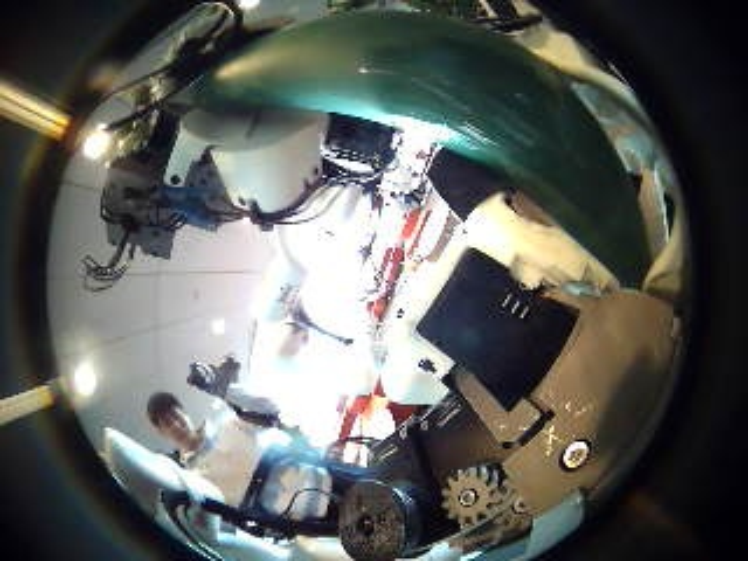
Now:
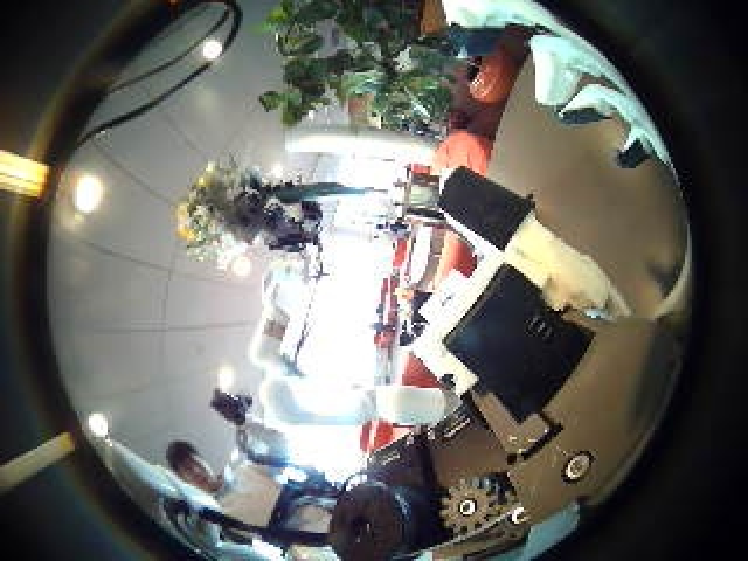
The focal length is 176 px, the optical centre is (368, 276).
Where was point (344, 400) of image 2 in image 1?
[351, 369]
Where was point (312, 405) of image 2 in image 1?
[315, 371]
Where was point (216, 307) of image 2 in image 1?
[216, 255]
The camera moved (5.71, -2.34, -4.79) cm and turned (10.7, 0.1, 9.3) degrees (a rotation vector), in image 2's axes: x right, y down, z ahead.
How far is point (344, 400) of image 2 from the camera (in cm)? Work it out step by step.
Match in image 1: (351, 369)
Lens distortion: too large to triangulate
Depth by eye: about 35.9 cm
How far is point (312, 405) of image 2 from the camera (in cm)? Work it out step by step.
Match in image 1: (315, 371)
Lens distortion: too large to triangulate
Depth by eye: about 33.7 cm
